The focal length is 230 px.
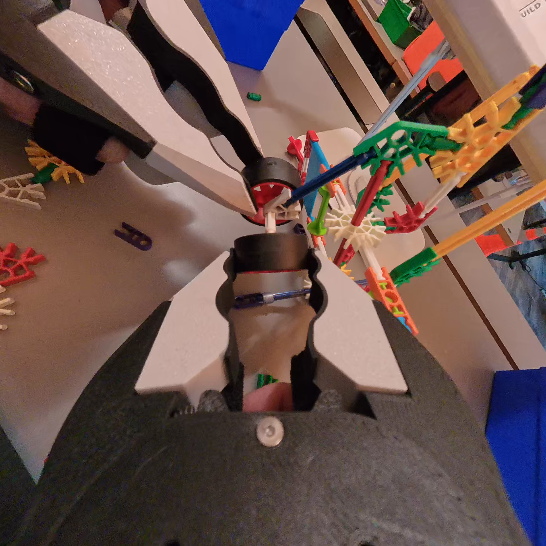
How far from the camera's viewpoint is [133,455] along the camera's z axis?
4.6cm

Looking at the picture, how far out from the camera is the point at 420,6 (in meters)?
1.41

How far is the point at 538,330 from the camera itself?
9.370ft

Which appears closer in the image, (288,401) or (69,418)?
(69,418)

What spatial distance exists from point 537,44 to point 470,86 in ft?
3.70

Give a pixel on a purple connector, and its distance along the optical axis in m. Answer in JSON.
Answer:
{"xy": [134, 236], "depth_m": 0.166}

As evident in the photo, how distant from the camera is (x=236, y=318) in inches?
7.24

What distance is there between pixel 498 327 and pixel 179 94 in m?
0.57

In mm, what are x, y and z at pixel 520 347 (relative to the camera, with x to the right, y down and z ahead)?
(469, 142, 433)

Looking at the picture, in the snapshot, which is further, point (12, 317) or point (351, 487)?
point (12, 317)

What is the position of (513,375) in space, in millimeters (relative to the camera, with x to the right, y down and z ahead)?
(346, 148, 330)

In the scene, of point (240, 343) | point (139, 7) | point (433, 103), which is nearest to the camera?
point (139, 7)

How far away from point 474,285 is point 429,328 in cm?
20.0

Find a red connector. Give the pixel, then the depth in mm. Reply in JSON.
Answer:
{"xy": [17, 263], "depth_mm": 126}

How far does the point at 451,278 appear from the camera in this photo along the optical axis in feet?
1.26

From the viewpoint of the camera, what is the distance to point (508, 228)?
1289mm

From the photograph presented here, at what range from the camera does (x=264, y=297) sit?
7.38 inches

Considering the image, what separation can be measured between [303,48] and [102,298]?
1.578 ft

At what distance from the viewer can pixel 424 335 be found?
0.30 metres
